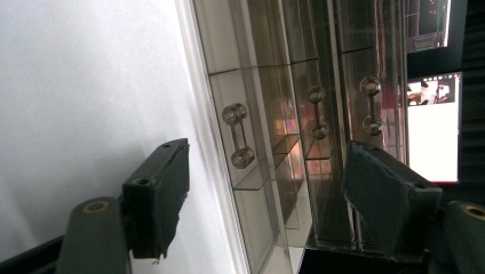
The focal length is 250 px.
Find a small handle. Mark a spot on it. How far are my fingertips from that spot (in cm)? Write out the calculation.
Where the fingertips would meet: at (261, 151), depth ≈ 11.2 cm
Small handle: at (235, 113), depth ≈ 13.2 cm
Ahead = object depth − fingertip depth = 13.2 − 11.2 = 2.0 cm
Right of the fingertips ≈ -1.3 cm
Down from the fingertips ≈ -1.9 cm
Total distance = √(ahead² + right² + down²) = √(2.0² + (-1.3)² + (-1.9)²) = 3.0 cm
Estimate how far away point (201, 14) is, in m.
0.14
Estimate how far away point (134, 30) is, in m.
0.10
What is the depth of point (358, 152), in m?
0.09
